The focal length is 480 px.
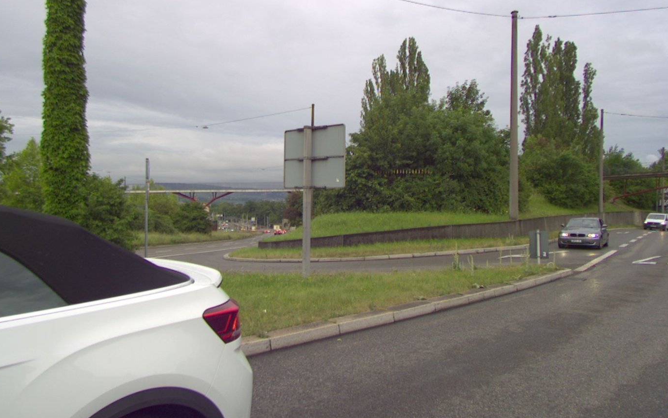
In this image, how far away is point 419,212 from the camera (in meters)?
30.1

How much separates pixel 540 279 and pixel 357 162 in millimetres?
21790

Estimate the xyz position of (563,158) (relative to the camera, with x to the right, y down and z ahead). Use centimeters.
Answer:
(2025, -428, 4581)

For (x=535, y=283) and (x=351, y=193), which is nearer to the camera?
(x=535, y=283)

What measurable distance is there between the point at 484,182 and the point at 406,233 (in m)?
10.9

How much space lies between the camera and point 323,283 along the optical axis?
30.2 feet

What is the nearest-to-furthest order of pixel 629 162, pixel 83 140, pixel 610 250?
pixel 83 140 < pixel 610 250 < pixel 629 162

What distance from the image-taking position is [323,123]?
1209 cm

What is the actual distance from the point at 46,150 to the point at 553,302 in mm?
12063

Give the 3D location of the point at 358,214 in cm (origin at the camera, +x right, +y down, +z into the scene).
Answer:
(140, 29, 2907)

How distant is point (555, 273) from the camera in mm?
12215

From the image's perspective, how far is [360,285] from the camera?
9.20 meters

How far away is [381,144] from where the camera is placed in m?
36.2

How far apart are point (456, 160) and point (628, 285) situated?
2110cm

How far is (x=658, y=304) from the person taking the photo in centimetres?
910

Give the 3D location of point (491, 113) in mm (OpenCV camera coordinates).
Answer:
(10905, -6400, 35407)

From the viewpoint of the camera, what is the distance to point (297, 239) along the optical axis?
25.4 meters

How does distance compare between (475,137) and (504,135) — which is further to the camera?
(504,135)

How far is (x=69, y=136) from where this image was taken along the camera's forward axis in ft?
39.0

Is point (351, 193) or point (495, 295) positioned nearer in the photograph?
point (495, 295)

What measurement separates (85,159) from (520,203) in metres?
28.6

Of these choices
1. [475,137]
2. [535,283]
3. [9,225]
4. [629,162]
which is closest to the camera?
[9,225]

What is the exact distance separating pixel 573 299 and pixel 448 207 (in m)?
22.2
